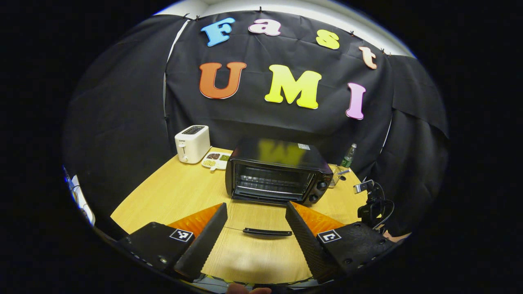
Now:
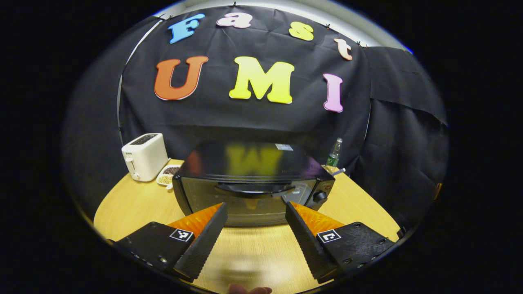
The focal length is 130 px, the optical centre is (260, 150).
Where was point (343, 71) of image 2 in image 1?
[367, 80]
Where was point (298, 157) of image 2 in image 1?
[313, 155]
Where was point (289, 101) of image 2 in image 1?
[315, 107]
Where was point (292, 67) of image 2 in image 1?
[320, 76]
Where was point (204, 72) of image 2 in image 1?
[243, 76]
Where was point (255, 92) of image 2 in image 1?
[286, 97]
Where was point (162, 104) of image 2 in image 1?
[207, 101]
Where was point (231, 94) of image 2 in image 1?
[266, 98]
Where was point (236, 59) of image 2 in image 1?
[270, 67]
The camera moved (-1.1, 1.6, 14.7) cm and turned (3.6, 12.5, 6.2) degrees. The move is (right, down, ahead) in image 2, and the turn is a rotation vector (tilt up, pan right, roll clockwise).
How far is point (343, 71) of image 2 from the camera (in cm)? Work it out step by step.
Same point in image 1: (367, 80)
Lens distortion: too large to triangulate
Depth by eye ≈ 59.2 cm
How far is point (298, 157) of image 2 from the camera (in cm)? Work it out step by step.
Same point in image 1: (313, 155)
Lens distortion: small
Corrected for the turn = (313, 155) rotated by (-3.6, -12.5, -6.2) degrees = (283, 159)
Parallax in x = 283 - 298 = -15 px
Pixels from centre = 283 - 260 = 23 px
Depth = (focal length · move right - pixels from centre · move ahead) / parallax = (130 · (-1.1) - 23 · 14.7) / (-15) = (-143 - 338.1) / (-15) = -481.1 / (-15) = 32.1 cm
